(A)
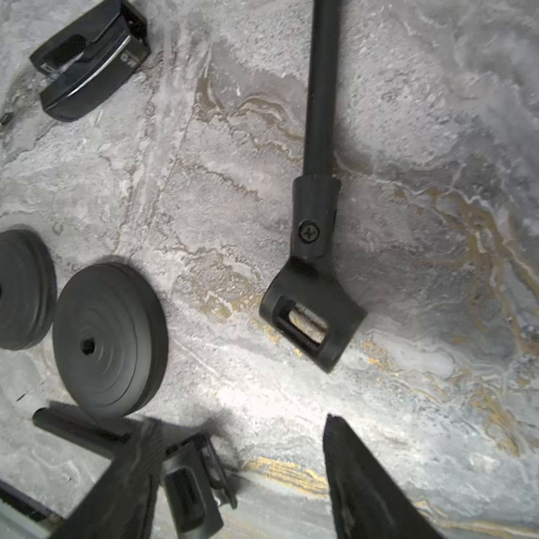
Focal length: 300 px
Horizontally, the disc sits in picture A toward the left.
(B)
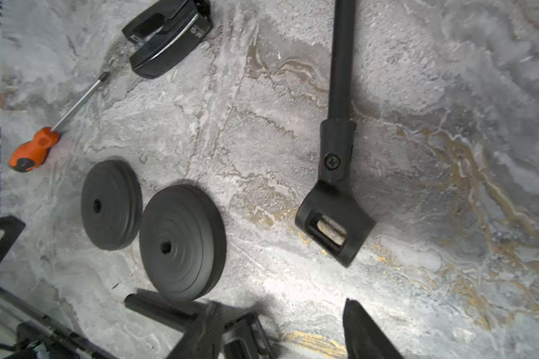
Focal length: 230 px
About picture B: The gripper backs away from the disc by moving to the right.
